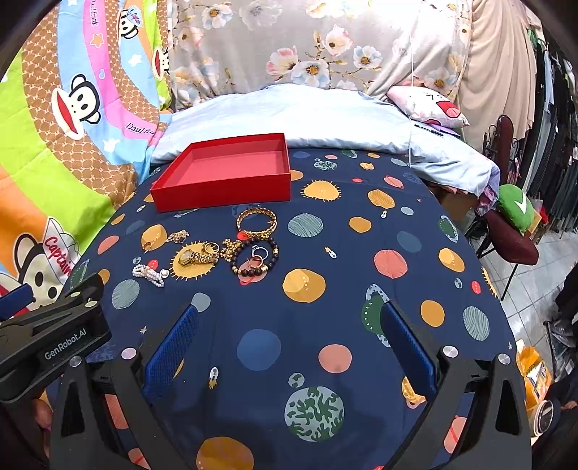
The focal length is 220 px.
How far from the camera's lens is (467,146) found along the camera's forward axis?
68.3 cm

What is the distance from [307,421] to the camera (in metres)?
0.141

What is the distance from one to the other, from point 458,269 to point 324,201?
236mm

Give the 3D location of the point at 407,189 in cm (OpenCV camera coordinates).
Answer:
(23.9, -11.0, 40.4)

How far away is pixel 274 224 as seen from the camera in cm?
31.2

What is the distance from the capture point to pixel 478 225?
3.750 feet

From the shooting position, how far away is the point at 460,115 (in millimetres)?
781

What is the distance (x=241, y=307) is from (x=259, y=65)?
1.255m

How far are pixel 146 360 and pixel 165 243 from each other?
0.271 m

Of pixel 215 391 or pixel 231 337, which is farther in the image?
pixel 231 337

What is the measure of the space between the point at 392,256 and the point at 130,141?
2.346ft

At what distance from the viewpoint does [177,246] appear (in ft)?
0.954

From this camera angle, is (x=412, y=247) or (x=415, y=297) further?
(x=412, y=247)

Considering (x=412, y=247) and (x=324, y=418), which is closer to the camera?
(x=324, y=418)

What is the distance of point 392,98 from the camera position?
970 mm

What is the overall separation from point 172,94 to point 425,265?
1.300 m

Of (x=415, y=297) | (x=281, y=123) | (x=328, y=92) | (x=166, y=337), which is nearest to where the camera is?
(x=166, y=337)

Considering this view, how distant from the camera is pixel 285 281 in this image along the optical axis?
249 mm

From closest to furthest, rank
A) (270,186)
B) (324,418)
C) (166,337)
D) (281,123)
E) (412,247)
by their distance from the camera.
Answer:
(166,337) → (324,418) → (412,247) → (270,186) → (281,123)

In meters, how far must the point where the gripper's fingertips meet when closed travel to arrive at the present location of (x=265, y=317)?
0.098

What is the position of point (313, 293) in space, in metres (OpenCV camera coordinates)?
(0.025, 0.053, 0.236)

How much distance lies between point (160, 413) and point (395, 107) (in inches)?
55.49

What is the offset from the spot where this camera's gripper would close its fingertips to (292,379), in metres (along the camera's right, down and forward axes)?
(0.001, 0.082, 0.041)

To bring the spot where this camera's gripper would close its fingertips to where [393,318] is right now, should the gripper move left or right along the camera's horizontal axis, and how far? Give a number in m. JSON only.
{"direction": "right", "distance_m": 0.049}

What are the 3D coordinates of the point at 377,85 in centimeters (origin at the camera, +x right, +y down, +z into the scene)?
(50.0, -90.4, 98.1)

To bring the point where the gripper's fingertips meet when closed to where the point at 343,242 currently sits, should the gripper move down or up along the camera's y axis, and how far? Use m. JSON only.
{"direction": "up", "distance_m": 0.038}

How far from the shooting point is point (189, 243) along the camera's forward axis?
0.968 ft
